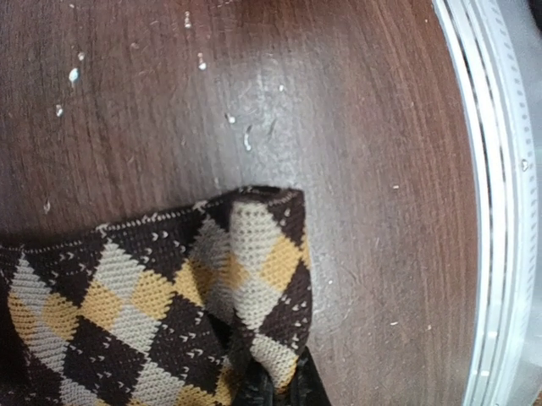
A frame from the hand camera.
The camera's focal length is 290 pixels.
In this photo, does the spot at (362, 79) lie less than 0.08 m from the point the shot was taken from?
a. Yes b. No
b
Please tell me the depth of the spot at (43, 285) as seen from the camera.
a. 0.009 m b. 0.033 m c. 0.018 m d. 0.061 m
d
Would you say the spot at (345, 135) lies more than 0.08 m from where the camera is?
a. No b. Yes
b
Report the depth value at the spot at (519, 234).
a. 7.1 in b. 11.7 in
a
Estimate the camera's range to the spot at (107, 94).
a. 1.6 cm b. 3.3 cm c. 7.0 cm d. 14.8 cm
c
